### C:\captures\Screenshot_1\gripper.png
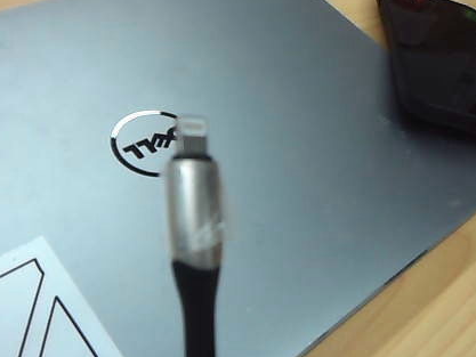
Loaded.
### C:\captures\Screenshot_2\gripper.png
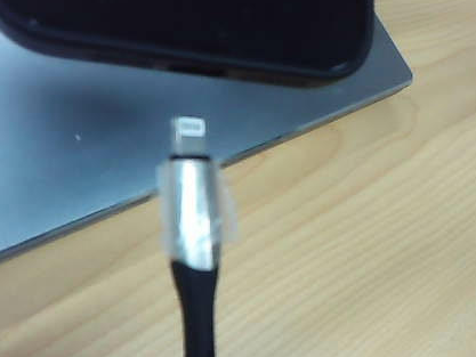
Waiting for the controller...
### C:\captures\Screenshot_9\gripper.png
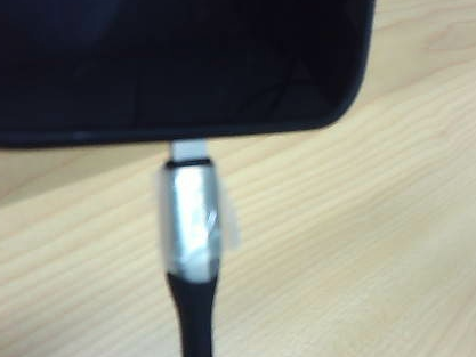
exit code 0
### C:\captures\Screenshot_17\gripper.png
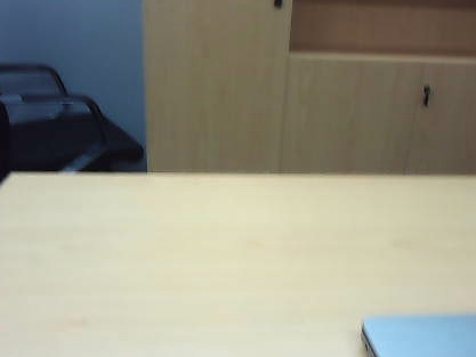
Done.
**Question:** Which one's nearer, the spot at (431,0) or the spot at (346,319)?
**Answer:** Looks like the spot at (346,319).

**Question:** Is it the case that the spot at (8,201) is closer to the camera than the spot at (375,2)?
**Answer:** Yep

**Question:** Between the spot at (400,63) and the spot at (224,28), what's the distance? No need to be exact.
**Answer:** It comes to 659 millimeters.

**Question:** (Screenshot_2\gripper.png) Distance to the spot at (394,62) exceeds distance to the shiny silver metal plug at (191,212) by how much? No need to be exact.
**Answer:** Depth difference is 177 millimeters.

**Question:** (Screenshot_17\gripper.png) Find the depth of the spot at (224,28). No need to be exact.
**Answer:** Roughly 1819 millimeters from the viewpoint.

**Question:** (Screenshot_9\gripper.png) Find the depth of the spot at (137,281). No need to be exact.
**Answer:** The spot at (137,281) sits about 177 millimeters away.

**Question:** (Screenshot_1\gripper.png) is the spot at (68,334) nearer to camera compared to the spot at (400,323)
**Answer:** Yep

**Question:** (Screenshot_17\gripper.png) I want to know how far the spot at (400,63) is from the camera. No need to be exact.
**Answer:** Around 1913 millimeters.

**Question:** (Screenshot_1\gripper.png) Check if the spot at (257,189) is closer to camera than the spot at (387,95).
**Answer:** Yep

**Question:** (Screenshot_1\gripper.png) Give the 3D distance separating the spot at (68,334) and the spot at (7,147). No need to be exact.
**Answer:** I'd say 89 millimeters.

